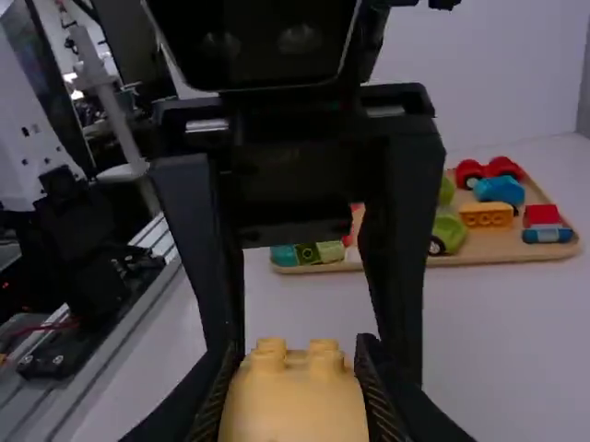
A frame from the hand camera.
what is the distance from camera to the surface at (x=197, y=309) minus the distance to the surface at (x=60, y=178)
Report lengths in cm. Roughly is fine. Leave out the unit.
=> 12
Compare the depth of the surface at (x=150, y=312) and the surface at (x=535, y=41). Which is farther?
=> surface at (x=535, y=41)
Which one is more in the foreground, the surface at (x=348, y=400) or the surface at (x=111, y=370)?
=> surface at (x=348, y=400)
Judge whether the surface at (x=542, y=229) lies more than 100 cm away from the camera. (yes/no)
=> No
